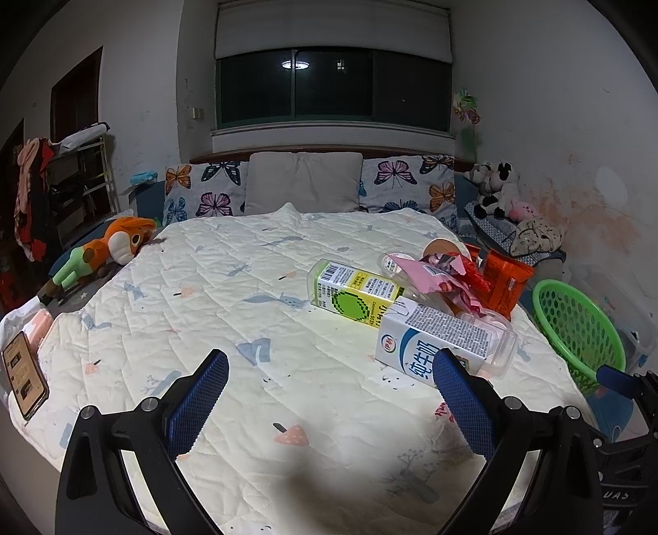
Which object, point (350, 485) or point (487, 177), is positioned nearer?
point (350, 485)

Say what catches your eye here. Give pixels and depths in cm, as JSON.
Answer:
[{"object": "milk carton", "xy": [436, 342], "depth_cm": 20.3}]

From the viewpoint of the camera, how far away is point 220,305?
34.3 cm

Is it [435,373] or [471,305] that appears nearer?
[435,373]

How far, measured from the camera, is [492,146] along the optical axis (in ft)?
4.14

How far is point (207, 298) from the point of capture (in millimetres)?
357

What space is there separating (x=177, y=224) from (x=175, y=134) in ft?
3.56

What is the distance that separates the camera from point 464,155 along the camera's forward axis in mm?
1634

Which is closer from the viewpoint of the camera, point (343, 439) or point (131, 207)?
point (343, 439)

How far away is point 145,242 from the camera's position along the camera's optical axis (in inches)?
20.68

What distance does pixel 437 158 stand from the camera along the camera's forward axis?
3.853 ft

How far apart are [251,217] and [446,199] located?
1.06 meters

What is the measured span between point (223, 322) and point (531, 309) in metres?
0.51

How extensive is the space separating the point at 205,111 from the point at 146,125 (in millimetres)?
549

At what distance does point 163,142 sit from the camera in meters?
1.22

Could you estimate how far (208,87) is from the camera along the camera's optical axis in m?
1.44

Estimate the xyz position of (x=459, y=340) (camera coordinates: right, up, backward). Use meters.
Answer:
(0.115, -0.052, -0.197)

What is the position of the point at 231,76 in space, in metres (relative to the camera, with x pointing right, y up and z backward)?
(-0.835, 1.758, -1.542)
